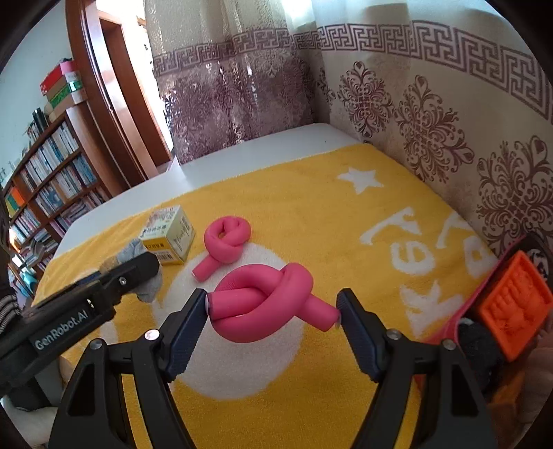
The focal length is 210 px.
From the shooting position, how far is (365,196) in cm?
23.4

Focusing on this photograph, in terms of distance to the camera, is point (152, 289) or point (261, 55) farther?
point (261, 55)

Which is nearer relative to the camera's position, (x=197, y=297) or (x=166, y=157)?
(x=197, y=297)

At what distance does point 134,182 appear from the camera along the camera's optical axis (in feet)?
3.974

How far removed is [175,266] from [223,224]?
73 mm

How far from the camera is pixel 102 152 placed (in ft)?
3.047

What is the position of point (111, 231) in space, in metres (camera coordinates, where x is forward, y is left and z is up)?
(0.308, 0.296, 0.009)

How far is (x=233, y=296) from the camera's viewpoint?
0.343ft

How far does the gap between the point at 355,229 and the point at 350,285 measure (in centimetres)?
6.4

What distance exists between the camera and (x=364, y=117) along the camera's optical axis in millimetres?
305

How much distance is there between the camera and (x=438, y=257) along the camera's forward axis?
0.513 ft

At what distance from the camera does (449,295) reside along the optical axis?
0.129 metres

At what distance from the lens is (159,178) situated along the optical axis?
1.388 feet

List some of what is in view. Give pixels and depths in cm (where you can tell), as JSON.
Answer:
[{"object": "pink knotted foam tube", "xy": [263, 311], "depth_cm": 9.4}, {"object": "small yellow medicine box", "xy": [169, 235], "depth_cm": 19.7}, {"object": "container", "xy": [463, 314]}, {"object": "bookshelf", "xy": [52, 180]}]

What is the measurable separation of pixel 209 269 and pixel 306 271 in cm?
11.6

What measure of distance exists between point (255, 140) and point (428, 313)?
17.59 inches

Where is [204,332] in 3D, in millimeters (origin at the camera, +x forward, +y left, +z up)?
(159, 57, -81)

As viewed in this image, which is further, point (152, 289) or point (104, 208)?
point (104, 208)
